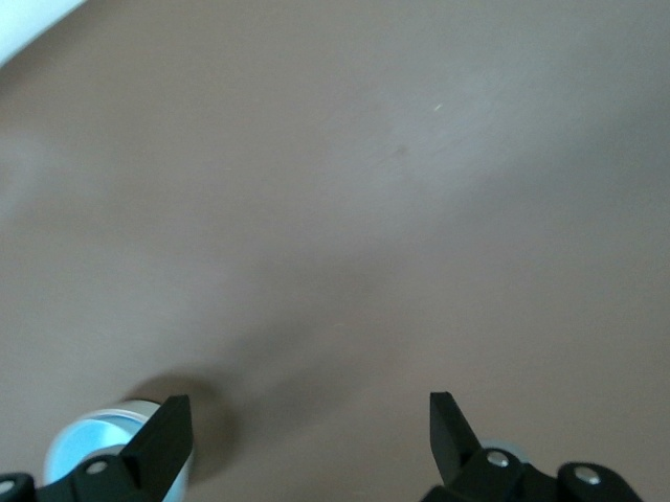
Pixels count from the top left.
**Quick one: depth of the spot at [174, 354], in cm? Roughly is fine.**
41

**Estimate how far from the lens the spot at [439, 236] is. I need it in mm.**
383

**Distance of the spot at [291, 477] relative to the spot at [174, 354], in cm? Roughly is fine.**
17

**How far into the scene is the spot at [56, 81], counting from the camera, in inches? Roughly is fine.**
15

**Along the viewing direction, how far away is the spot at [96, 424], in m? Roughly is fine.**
0.36

